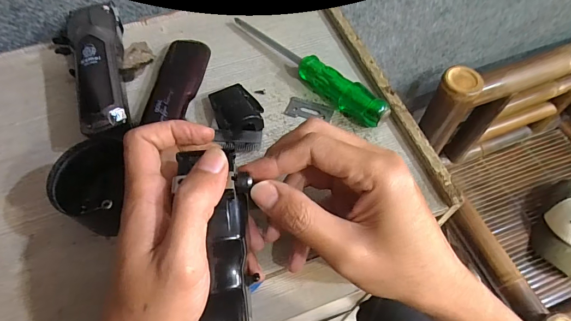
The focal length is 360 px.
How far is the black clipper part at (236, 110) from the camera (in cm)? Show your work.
Opposite edges: (211, 108), (263, 108)
True size parallel to the image plane ≈ 4.5 cm
Apparent size = 263 - 211 = 52 px
Depth = focal length · true size / apparent size = 360 · 4.5 / 52 = 31.2 cm
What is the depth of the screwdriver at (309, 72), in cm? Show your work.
Opposite edges: (235, 17), (378, 124)
True size parallel to the image plane ≈ 16.8 cm
Apparent size = √((378 - 235)² + (124 - 17)²) = 179 px
Depth = focal length · true size / apparent size = 360 · 16.8 / 179 = 33.8 cm
